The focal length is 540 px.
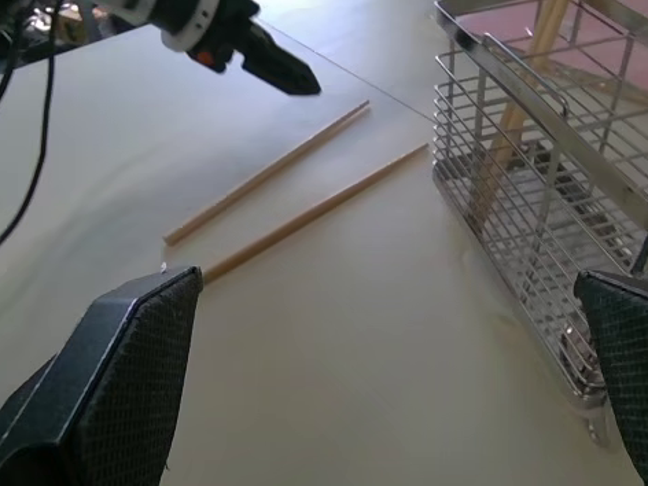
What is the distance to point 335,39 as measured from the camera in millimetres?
631

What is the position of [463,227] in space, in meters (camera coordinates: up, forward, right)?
(0.011, 0.377, 0.096)

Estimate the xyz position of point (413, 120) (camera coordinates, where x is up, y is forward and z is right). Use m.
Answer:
(0.109, 0.487, 0.080)

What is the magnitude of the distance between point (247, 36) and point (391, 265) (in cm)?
21.1

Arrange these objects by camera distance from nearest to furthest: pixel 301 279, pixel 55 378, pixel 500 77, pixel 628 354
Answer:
pixel 55 378 → pixel 628 354 → pixel 500 77 → pixel 301 279

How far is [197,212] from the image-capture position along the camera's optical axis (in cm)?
42.4

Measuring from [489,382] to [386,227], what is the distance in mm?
139

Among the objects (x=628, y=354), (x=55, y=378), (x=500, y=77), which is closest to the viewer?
(x=55, y=378)

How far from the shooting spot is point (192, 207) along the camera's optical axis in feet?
1.404

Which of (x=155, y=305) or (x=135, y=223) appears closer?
(x=155, y=305)

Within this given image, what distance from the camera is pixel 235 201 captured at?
42.7 cm

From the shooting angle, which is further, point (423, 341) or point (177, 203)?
point (177, 203)

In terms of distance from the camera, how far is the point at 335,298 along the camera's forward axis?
34.6 centimetres

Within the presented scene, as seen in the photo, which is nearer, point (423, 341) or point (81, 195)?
point (423, 341)

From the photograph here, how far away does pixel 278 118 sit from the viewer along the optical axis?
51.4 centimetres

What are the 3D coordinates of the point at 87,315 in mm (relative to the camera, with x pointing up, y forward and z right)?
(-10, 74, -33)

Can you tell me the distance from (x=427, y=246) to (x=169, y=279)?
11.81 inches

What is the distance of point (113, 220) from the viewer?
0.428 metres

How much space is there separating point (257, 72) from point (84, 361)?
421mm

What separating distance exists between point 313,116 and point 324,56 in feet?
0.412

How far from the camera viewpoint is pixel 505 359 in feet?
0.977

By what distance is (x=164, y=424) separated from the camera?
0.079 metres

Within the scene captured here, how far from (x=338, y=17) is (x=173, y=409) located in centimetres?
67.2
